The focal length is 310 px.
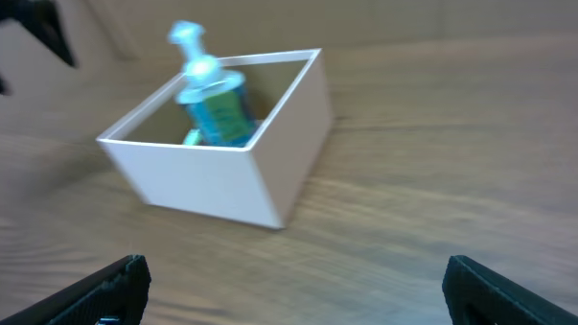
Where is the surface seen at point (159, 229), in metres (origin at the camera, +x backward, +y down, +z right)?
(-0.349, 0.075, -0.145)

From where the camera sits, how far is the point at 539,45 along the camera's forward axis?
45.1cm

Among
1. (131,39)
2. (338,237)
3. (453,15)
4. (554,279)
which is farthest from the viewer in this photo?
(131,39)

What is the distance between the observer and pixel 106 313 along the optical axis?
0.261 feet

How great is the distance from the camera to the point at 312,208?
31.8cm

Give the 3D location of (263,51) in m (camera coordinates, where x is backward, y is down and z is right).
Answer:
(-0.714, -0.256, -0.060)

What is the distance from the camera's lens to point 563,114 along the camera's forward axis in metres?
0.333

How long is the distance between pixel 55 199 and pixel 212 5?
0.499 meters

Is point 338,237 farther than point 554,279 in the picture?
Yes

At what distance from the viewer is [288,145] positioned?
0.984ft

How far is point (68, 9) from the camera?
85.2 cm

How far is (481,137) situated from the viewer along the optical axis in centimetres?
33.7

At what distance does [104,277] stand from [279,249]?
22.1cm

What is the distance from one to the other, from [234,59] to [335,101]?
0.520ft

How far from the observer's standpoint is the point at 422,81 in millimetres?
453

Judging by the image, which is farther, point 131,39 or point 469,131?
point 131,39

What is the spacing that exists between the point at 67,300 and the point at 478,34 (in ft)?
2.068

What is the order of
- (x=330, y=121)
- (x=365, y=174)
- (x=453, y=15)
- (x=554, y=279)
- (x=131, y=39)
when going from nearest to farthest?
(x=554, y=279), (x=365, y=174), (x=330, y=121), (x=453, y=15), (x=131, y=39)

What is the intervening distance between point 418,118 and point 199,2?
1.855 ft

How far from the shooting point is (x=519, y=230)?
0.809ft

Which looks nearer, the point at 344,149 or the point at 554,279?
the point at 554,279

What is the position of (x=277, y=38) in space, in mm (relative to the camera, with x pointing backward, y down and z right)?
(-678, -271, -25)

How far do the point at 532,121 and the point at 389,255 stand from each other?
0.234m
